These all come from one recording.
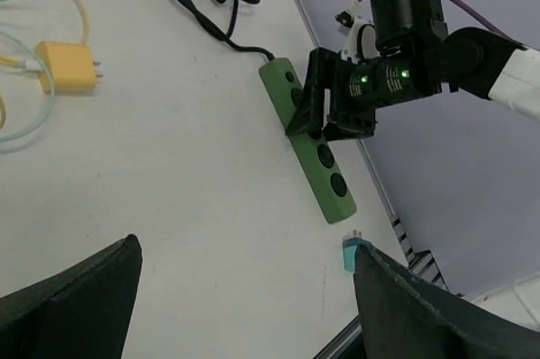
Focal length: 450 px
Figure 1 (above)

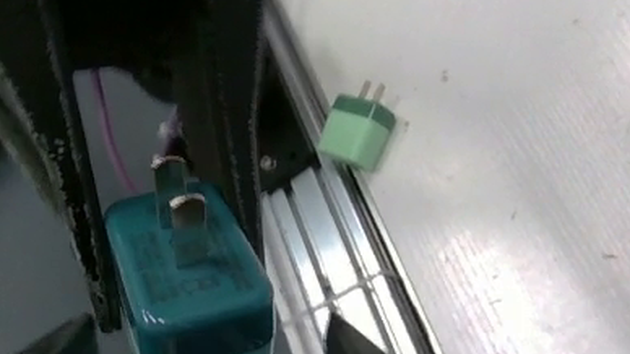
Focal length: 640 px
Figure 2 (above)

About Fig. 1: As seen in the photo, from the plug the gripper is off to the right.
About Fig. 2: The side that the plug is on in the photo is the left.
